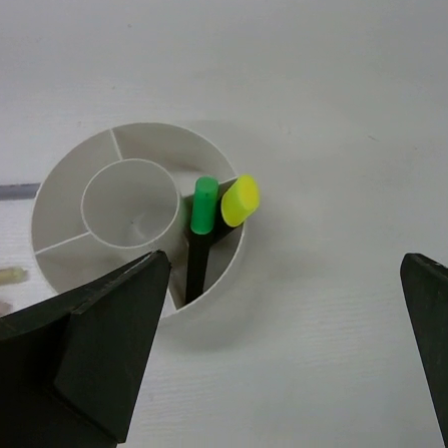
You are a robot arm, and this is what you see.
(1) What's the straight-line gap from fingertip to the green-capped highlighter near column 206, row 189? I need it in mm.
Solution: 126 millimeters in a straight line.
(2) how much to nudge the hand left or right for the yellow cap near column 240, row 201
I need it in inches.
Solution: Roughly 1.1 inches to the left.
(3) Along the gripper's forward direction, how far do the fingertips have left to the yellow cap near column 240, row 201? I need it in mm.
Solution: Still 83 millimeters.
